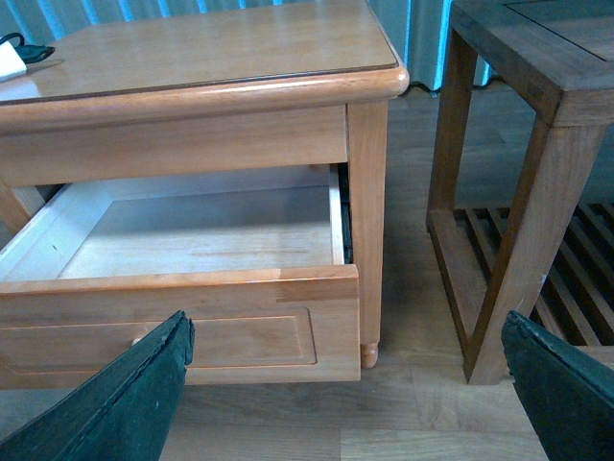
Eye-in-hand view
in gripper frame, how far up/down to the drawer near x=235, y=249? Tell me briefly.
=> Go 18.1 centimeters down.
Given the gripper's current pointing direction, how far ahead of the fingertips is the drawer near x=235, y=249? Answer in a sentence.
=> Along the tool axis, the drawer near x=235, y=249 sits beyond the tool tip by 32.2 centimeters.
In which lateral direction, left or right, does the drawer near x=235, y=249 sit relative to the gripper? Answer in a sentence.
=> With the gripper as reference, the drawer near x=235, y=249 sits to the left.
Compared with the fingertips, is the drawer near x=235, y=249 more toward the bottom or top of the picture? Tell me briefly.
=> The drawer near x=235, y=249 is nearer the top of the picture than the fingertips.
